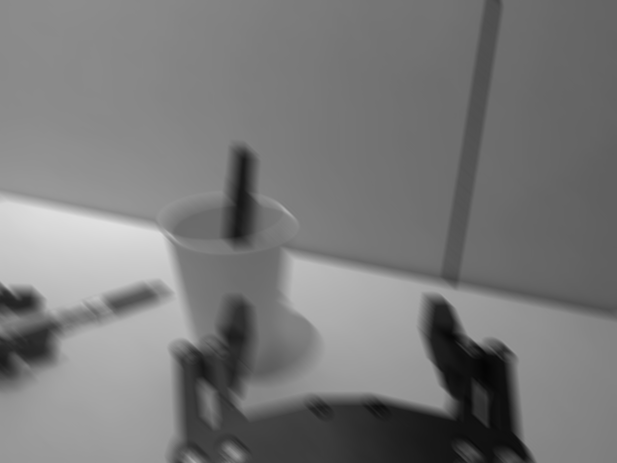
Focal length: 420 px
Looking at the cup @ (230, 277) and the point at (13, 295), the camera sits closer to the cup @ (230, 277).
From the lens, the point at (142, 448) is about 25.6 cm away.
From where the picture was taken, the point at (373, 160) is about 41.7 cm away.
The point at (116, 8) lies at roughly 45.5 cm from the camera.
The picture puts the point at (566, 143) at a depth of 34.8 cm.
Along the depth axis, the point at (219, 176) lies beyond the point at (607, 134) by 16.0 cm.
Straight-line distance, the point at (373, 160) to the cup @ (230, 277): 21.7 cm.
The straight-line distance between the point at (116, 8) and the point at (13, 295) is 31.7 cm.
